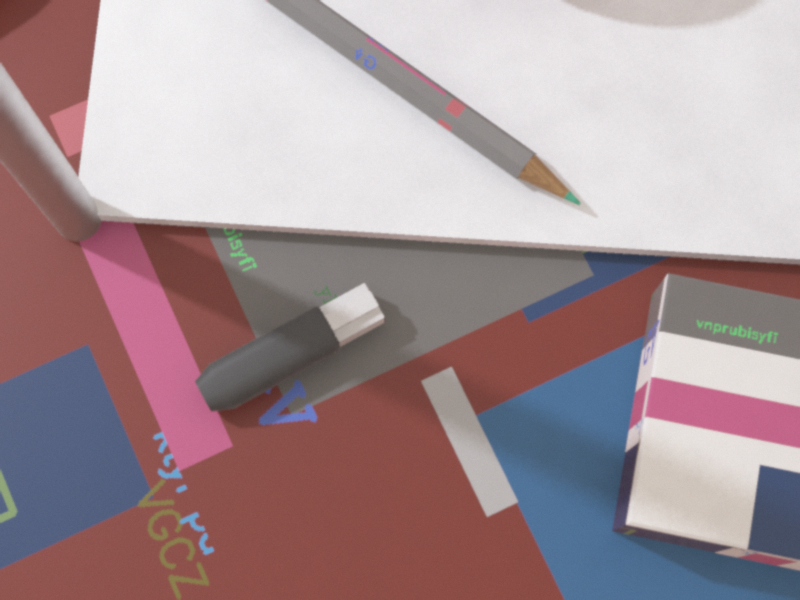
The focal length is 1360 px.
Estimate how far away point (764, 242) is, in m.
0.396
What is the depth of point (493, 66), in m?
0.408
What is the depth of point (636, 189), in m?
0.399
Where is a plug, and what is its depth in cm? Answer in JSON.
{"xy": [288, 349], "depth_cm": 38.2}
